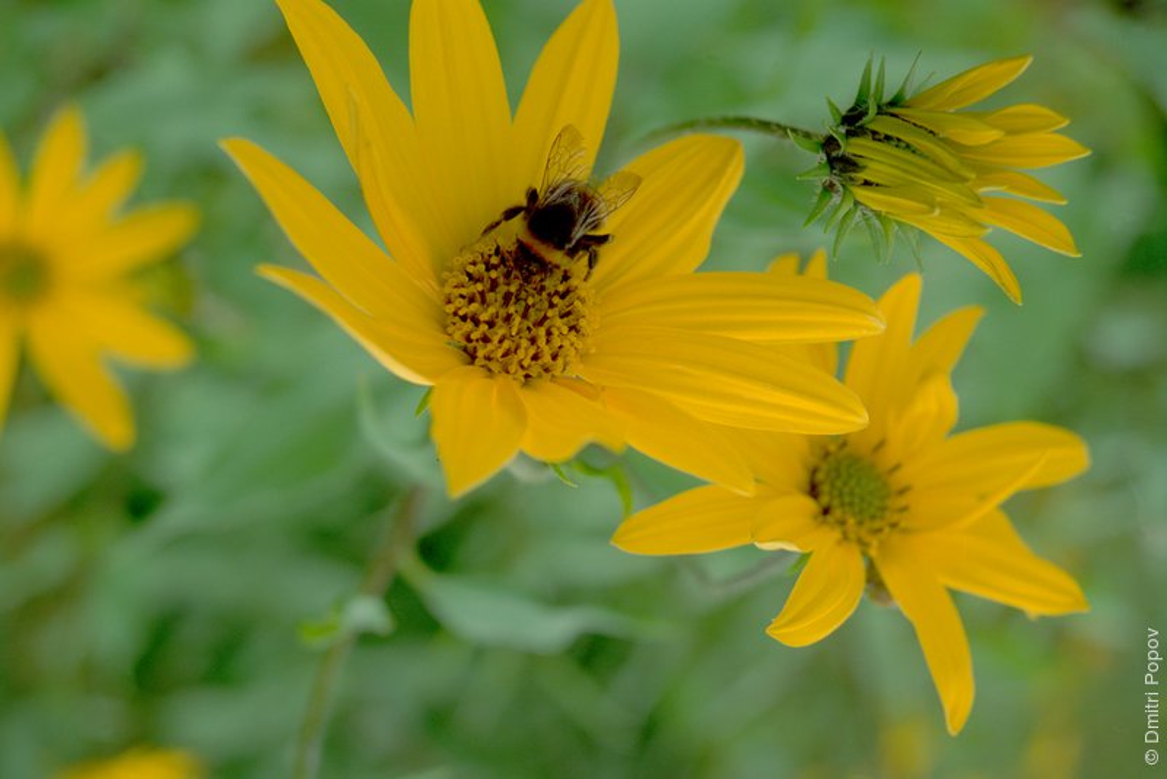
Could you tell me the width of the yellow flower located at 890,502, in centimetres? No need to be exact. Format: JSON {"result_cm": 6}
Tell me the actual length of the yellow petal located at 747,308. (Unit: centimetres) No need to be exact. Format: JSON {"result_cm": 3}
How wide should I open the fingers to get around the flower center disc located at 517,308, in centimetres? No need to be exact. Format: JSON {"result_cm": 2}
